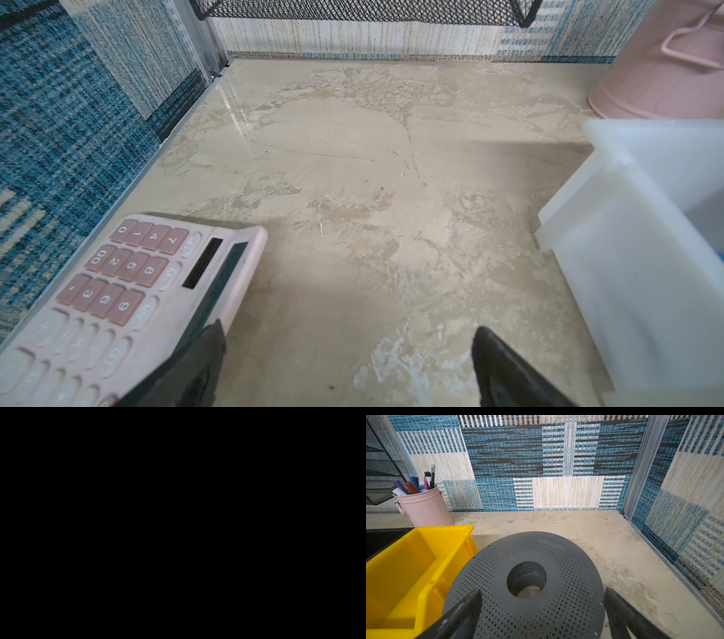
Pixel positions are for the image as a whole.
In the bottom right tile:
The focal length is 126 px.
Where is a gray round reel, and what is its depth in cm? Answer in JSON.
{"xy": [559, 560], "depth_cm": 20.3}
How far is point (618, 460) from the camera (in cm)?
41.0
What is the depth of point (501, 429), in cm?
38.7
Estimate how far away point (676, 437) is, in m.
0.30
